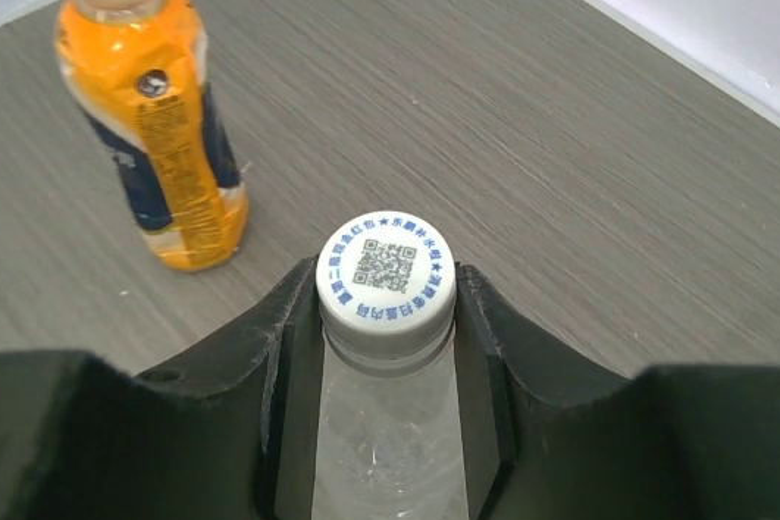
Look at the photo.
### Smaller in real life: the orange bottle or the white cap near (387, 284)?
white cap

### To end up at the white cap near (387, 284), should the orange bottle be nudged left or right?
right

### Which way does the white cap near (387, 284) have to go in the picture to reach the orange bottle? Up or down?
up

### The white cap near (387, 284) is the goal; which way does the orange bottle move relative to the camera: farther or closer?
closer

